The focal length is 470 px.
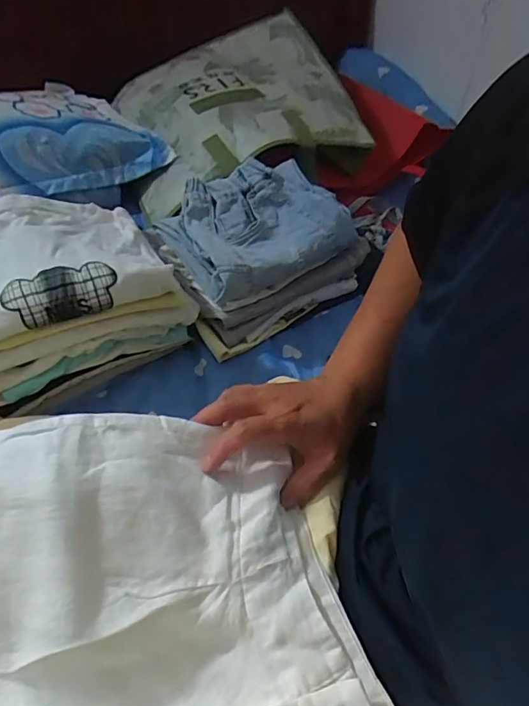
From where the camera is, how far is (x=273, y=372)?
0.657 meters

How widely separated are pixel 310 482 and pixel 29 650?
219 mm

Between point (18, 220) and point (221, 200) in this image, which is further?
point (221, 200)

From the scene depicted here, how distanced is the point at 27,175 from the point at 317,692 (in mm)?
796

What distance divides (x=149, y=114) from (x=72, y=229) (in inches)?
17.80

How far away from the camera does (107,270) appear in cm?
52.1

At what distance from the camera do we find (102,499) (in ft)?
1.103

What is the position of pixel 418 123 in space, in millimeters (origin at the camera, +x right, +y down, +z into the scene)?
(354, -527, 1098)

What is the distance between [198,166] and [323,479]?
63.2cm

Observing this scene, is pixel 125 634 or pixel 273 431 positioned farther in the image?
pixel 273 431

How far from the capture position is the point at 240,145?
0.832m

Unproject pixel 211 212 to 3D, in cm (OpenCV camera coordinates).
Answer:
(-7.6, -20.1, 68.2)

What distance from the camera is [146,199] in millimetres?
859

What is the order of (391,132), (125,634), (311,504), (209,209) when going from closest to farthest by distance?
(125,634), (311,504), (209,209), (391,132)

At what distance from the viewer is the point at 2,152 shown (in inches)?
29.78

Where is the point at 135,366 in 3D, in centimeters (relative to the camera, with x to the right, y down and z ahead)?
(-17.3, 1.8, 63.3)

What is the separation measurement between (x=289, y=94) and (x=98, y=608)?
2.978 ft

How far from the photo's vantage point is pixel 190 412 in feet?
1.973

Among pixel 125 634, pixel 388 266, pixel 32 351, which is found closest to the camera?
pixel 125 634

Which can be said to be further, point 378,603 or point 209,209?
point 209,209

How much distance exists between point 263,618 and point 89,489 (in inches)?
5.96

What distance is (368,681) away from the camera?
0.302m

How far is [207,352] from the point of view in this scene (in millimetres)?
660
